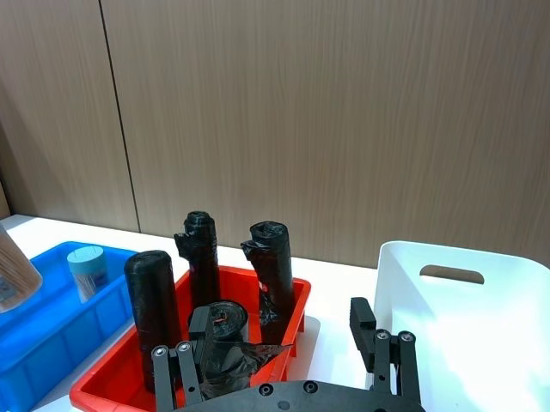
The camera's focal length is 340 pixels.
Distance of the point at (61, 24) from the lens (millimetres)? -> around 629 mm
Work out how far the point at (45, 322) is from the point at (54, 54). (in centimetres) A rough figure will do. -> around 51 cm
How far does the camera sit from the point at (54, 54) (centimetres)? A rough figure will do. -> around 66 cm
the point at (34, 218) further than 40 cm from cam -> yep
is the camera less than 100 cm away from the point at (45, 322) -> yep
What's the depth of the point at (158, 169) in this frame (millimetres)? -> around 684 mm
